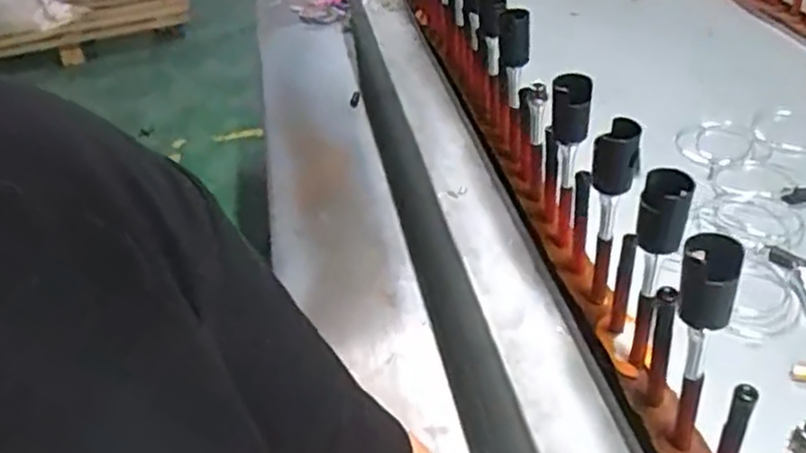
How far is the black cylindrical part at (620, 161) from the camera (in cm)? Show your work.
Edges: (619, 117), (613, 196)
Real span ≈ 7.8 cm
Span in the image = √((619 - 613)² + (196 - 117)²) = 79 px
Focal length ≈ 720 px
Distance = focal length · real span / span in the image = 720 · 7.8 / 79 = 71.1 cm
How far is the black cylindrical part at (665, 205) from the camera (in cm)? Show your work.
Edges: (674, 168), (654, 254)
Real span ≈ 7.8 cm
Span in the image = √((674 - 654)² + (254 - 168)²) = 88 px
Distance = focal length · real span / span in the image = 720 · 7.8 / 88 = 63.8 cm
